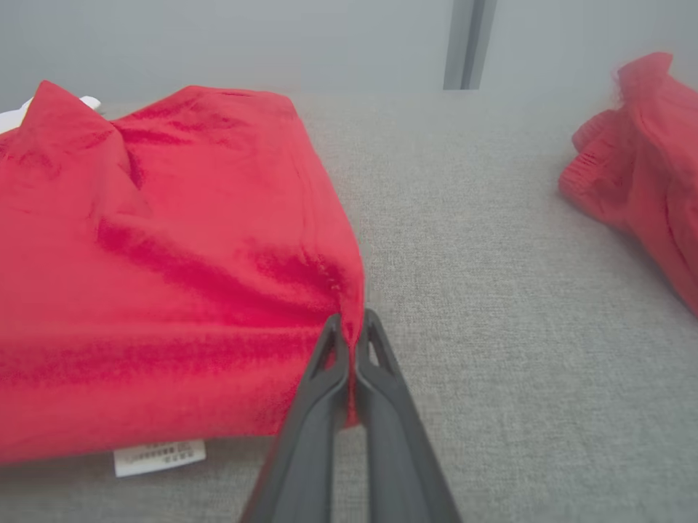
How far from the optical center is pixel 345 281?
0.469 feet

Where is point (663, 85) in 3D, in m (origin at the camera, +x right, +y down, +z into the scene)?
(0.157, -0.088, 0.181)

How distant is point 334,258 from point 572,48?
673 mm

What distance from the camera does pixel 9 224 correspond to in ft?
0.650

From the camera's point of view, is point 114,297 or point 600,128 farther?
point 600,128

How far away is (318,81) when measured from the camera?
0.648 m

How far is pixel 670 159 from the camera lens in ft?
0.516

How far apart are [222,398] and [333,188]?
0.445 ft

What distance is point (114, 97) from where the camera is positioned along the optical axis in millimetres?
674

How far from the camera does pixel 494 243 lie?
0.192 m

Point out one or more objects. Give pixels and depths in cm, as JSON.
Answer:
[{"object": "red cloth", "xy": [99, 276], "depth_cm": 16.9}, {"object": "white care label", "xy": [161, 457], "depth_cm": 11.8}]

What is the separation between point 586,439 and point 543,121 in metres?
0.264

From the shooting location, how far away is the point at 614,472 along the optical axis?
11.7cm

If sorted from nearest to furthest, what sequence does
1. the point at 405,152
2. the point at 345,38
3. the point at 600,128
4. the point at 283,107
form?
the point at 600,128 → the point at 405,152 → the point at 283,107 → the point at 345,38

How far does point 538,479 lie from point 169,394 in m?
0.134

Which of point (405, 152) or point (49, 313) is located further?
point (405, 152)

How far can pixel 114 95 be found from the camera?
66.8cm

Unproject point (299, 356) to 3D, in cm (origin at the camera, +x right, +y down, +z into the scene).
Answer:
(-1.8, 3.6, 13.1)
